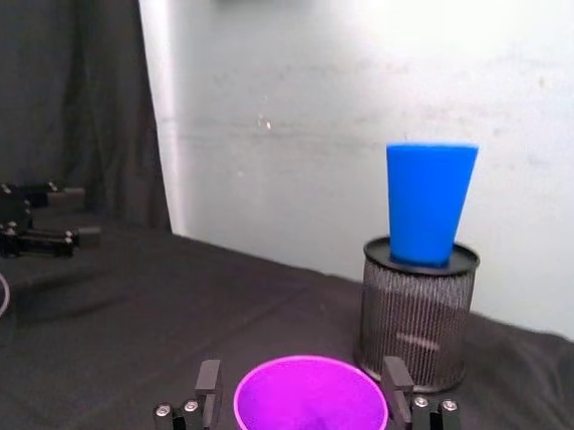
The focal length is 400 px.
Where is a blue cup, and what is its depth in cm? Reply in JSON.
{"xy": [428, 174], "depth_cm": 26.0}
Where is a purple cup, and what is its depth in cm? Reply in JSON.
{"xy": [297, 403], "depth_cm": 17.1}
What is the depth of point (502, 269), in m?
0.66
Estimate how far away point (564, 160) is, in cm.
57.1
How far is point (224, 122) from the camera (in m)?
0.94
